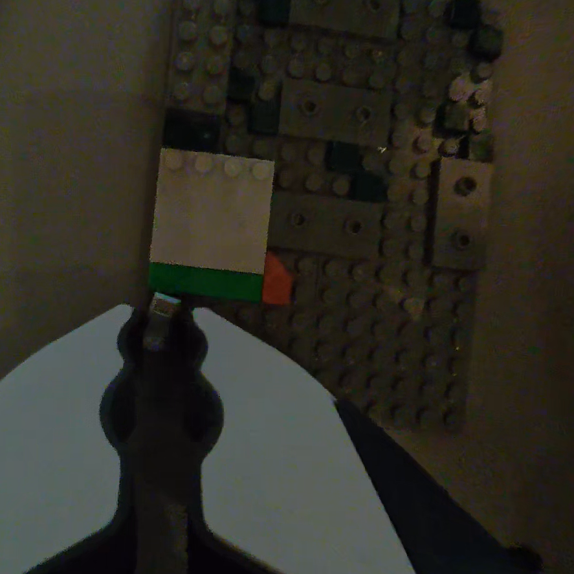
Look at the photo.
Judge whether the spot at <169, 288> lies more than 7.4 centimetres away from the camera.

Yes

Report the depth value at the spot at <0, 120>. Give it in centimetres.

14.0 centimetres

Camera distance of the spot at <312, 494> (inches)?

3.0 inches

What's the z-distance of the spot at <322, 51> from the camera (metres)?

0.167 metres

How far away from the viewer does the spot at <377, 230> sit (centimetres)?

16.3 centimetres

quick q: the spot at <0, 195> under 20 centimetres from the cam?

Yes

